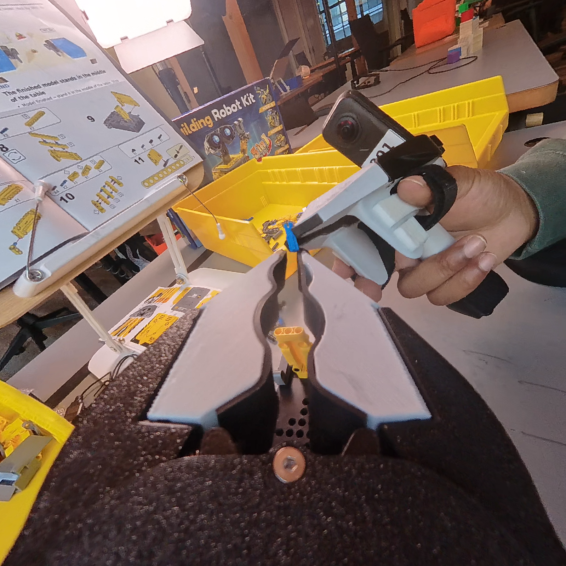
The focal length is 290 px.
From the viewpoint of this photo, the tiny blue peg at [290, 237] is 142 mm away.
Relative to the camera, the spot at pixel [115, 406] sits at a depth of 68 mm.
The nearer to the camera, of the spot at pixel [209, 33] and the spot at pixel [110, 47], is the spot at pixel [110, 47].
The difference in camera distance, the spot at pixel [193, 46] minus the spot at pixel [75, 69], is 269 mm.
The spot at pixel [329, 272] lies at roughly 115 mm from the camera.
